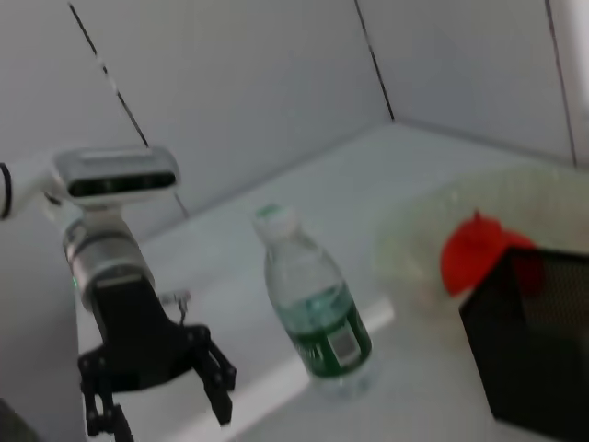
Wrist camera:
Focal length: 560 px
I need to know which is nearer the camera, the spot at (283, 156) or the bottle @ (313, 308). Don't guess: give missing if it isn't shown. bottle @ (313, 308)
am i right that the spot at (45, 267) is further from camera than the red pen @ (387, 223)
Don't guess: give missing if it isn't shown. missing
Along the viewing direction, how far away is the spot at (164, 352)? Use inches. 15.1
